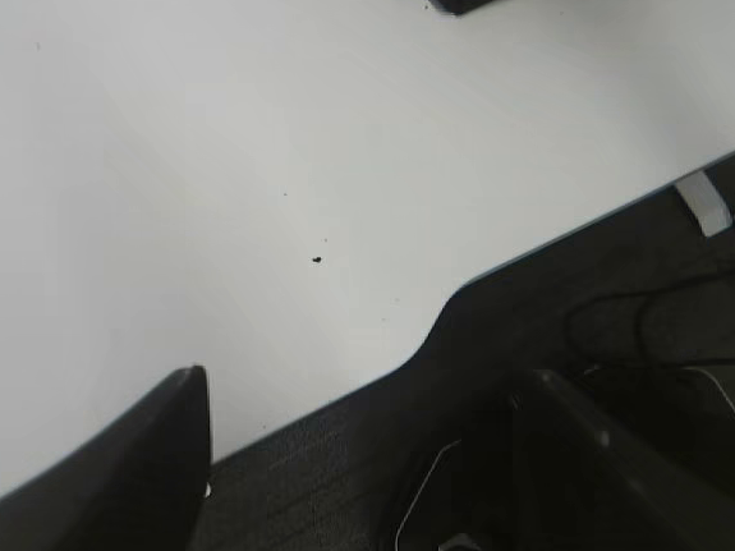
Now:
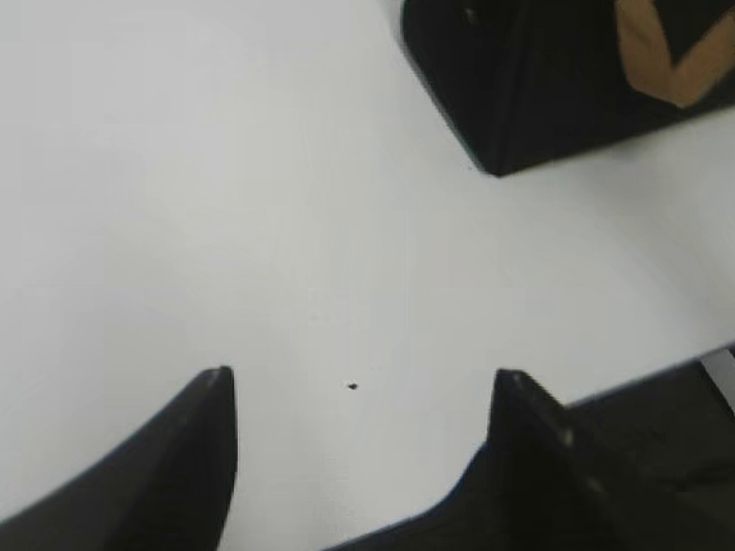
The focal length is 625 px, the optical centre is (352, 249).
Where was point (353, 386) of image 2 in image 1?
[317, 260]
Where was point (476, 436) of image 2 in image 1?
[449, 295]
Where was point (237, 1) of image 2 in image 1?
out of view
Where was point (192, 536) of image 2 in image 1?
on the gripper
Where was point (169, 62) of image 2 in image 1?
out of view
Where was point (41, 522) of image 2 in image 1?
on the gripper
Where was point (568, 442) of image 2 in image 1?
on the gripper
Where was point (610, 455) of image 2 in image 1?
on the gripper
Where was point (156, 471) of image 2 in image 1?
on the gripper
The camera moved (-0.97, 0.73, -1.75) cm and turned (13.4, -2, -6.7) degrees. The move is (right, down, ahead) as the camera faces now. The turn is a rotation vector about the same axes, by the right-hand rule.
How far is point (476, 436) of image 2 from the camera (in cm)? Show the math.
In image 1: (449, 295)
Lens distortion: small
With the camera's turn undone = (449, 295) rotated by (-13.4, 2, 6.7) degrees = (462, 461)
Shift in y = 461 - 436 = 25 px
Pixels from centre = 461 - 249 = 212 px
Depth = (focal length * move down - pixels from centre * move ahead) / shift = (625 * 0.73 - 212 * (-1.75)) / 25 = (456.25 - (-371)) / 25 = 827.25 / 25 = 33.1 cm
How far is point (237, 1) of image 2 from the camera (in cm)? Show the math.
In image 1: out of view, so can't triangulate
Estimated depth: about 47.9 cm
